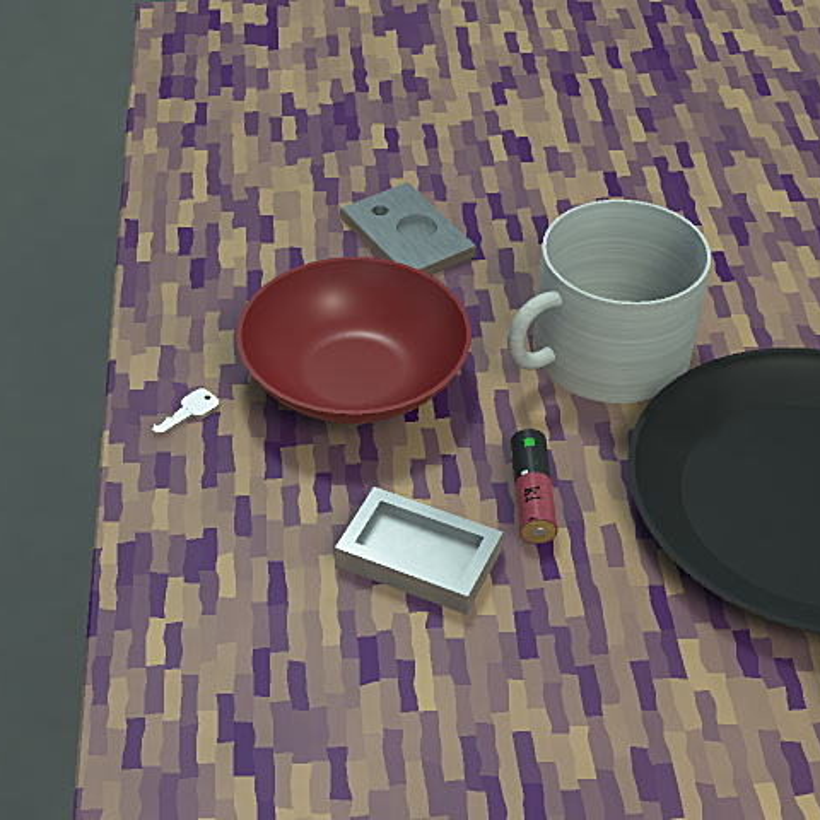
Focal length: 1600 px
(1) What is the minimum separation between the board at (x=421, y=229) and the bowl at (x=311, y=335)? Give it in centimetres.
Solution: 3
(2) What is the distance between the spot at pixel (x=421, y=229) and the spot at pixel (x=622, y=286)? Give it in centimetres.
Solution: 14
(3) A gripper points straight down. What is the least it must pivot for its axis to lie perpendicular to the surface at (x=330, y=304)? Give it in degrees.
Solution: 43
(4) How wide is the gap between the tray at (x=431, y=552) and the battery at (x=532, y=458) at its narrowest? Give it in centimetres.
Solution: 1
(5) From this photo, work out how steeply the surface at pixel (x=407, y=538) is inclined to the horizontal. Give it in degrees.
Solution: 0
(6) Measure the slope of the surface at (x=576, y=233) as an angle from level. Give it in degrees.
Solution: 90
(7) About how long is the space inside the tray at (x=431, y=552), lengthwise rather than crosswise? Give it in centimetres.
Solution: 6
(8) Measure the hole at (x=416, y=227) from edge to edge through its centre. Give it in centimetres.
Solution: 3
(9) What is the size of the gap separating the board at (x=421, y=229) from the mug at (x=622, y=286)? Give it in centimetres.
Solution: 7
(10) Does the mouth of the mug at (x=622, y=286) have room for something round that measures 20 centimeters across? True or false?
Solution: false
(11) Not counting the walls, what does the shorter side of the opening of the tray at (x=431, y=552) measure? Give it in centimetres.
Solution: 3
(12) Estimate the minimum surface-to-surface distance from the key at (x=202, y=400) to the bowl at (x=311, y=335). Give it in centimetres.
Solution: 3
